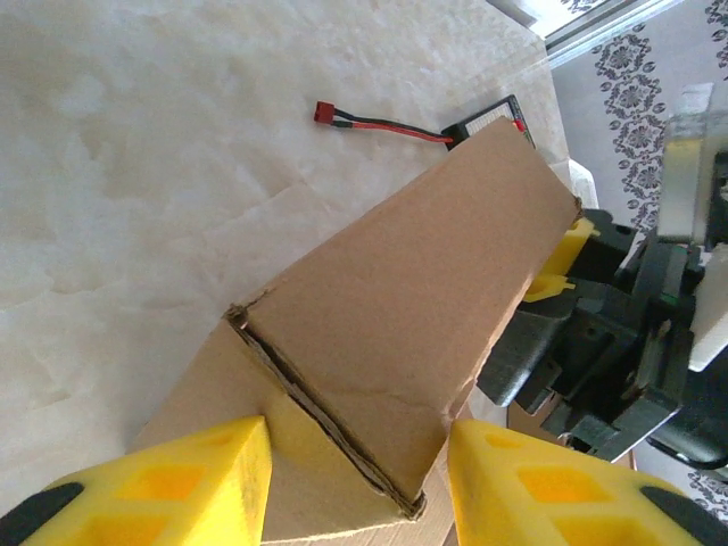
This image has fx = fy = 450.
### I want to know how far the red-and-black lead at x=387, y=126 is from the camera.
34.2 centimeters.

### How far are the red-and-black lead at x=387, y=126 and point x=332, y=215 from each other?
9.3 centimeters.

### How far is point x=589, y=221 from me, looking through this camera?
19.4 centimeters.

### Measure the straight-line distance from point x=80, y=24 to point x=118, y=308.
13.8 centimeters.

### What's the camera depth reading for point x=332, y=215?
30.1 centimeters.

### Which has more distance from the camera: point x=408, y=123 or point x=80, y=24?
Point x=408, y=123.

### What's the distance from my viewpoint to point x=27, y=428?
17.3 centimeters.

